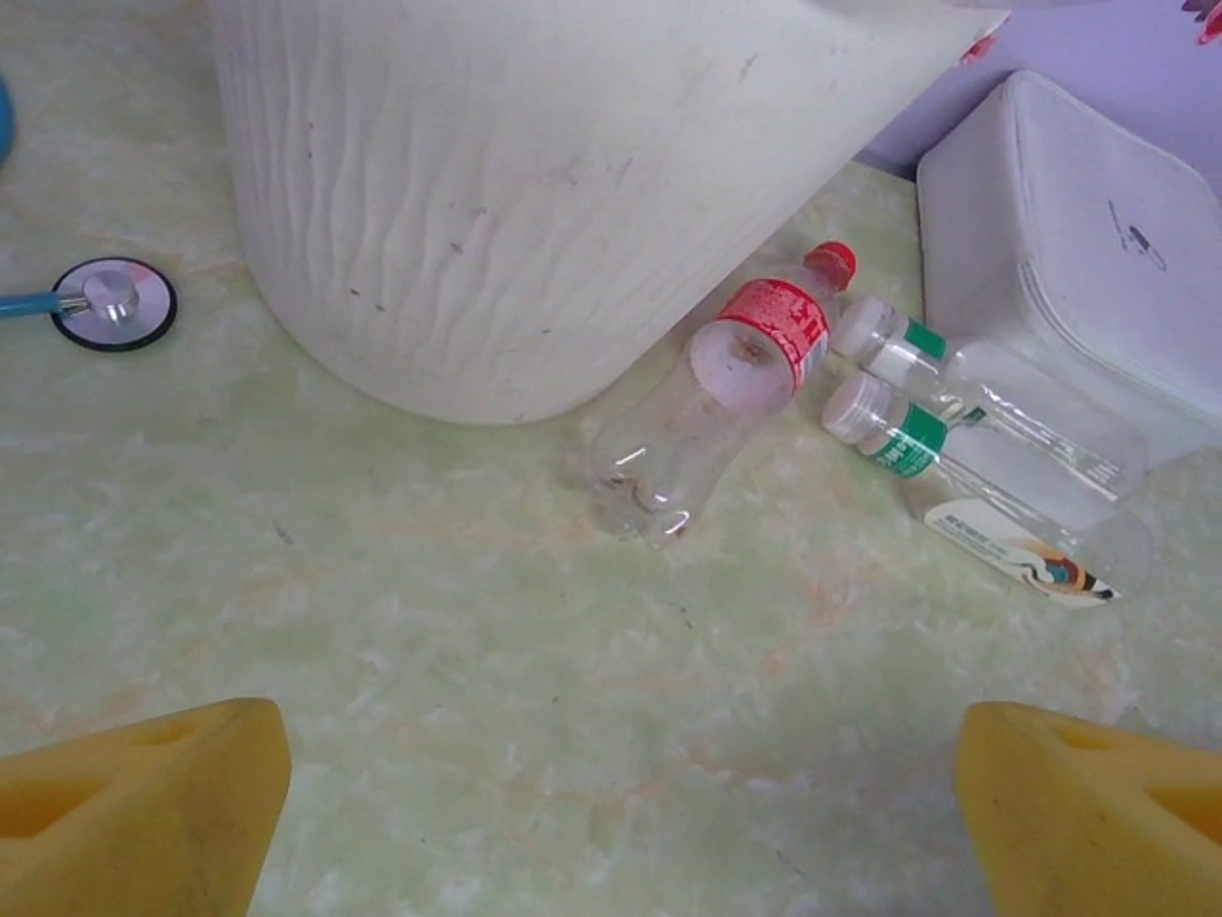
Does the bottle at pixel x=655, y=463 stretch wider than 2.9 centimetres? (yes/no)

Yes.

